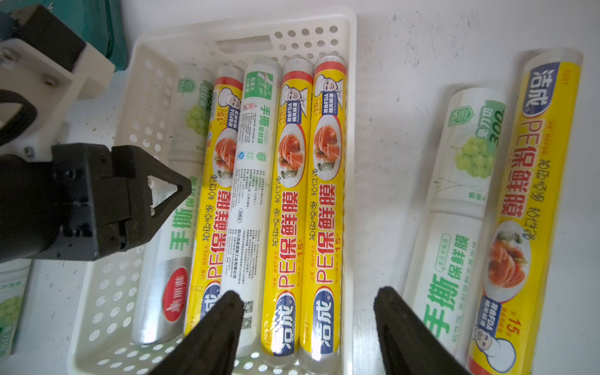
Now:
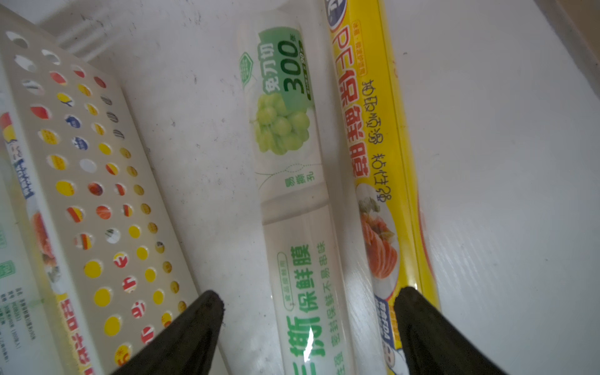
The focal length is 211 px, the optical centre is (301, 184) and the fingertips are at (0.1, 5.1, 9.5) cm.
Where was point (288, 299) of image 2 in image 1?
[440, 264]
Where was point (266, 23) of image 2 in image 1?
[492, 95]
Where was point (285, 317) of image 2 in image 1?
[432, 274]
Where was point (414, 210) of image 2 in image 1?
[548, 255]
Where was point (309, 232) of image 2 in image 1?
[471, 231]
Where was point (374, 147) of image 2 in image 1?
[534, 202]
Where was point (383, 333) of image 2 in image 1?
[484, 324]
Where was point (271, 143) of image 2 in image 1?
[467, 167]
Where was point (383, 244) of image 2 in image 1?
[515, 265]
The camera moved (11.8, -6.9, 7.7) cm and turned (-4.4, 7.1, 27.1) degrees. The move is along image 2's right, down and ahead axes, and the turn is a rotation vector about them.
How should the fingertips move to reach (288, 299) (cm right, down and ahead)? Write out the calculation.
Same point in image 1: (440, 264)
Lens distortion: small
With the camera's turn undone = (440, 264) rotated by (4.4, -7.1, -27.1) degrees = (420, 182)
Disparity in x = 420 - 288 = 132 px
Pixels from centre = 420 - 301 = 119 px
Depth = (focal length * move right - pixels from centre * move ahead) / disparity = (211 * 11.8 - 119 * 7.7) / 132 = (2489.8 - 916.3) / 132 = 1573.5 / 132 = 11.9 cm
Right of the camera ~ -0.7 cm
Down from the camera ~ 6.0 cm
Offset = (right, down, depth) - fingertips = (-0.7, 6.0, 11.9) - (0.1, 5.1, 9.5) = (-0.8, 0.9, 2.4) cm
Would closing now pinch that exact spot? no
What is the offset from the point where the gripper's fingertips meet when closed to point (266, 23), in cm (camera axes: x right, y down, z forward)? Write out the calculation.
Same point in image 1: (492, 95)
Lens distortion: small
With the camera's turn undone = (492, 95) rotated by (4.4, -7.1, -27.1) degrees = (397, 14)
Disparity in x = 397 - 266 = 131 px
Pixels from centre = 397 - 301 = 96 px
Depth = (focal length * move right - pixels from centre * move ahead) / disparity = (211 * 11.8 - 96 * 7.7) / 131 = (2489.8 - 739.2) / 131 = 1750.6 / 131 = 13.4 cm
Right of the camera ~ -2.3 cm
Down from the camera ~ -9.6 cm
Offset = (right, down, depth) - fingertips = (-2.3, -9.6, 13.4) - (0.1, 5.1, 9.5) = (-2.4, -14.7, 3.9) cm
Would closing now pinch that exact spot? no
